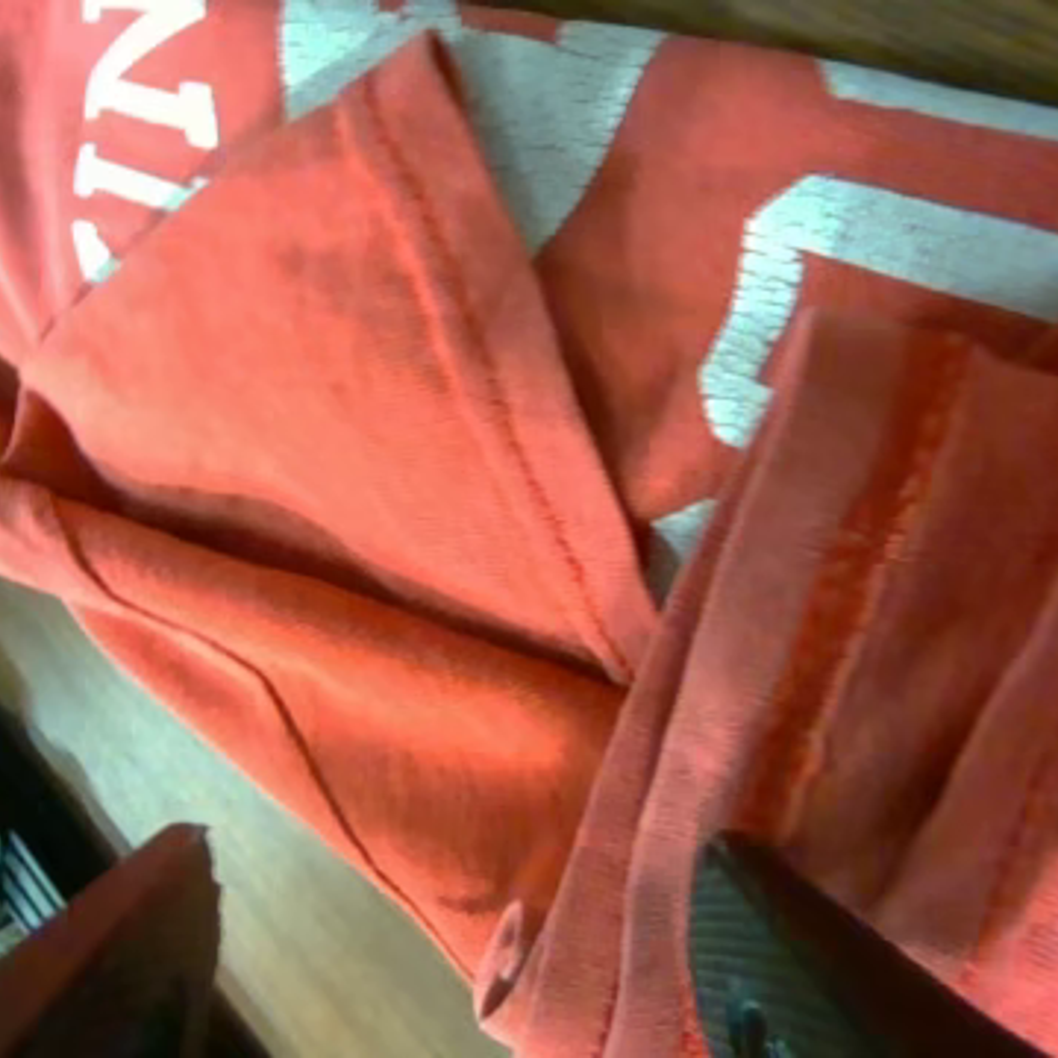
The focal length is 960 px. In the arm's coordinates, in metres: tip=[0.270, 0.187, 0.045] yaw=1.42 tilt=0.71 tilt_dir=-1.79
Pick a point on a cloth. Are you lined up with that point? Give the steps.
Cloth: pixel (583, 401)
Spot straight below the gripper: (647, 714)
Offset right in the image ≈ -0.012 m
Offset up in the image ≈ 0.039 m
Image right, in the arm's axes = (cos(yaw), sin(yaw)) = (cos(1.42), sin(1.42)) = (0.150, 0.989)
Image up, in the arm's axes = (-sin(yaw), cos(yaw)) = (-0.989, 0.150)
Move = offset right × image right + offset up × image up = -0.012 × (0.150, 0.989) + 0.039 × (-0.989, 0.150) = (-0.040, -0.006) m
Target = tip + move = (0.270, 0.187) + (-0.040, -0.006) = (0.230, 0.181) m
Length of the move = √((-0.040)² + (-0.006)²) = 0.040 m
Lined up (within 0.02 m)? 0.040 ≥ 0.02, so no
